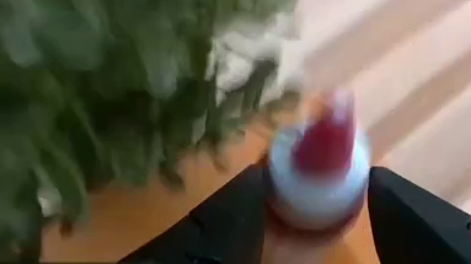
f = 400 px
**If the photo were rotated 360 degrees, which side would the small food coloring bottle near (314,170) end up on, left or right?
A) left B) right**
B

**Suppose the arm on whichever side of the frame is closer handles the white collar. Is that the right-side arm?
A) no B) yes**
B

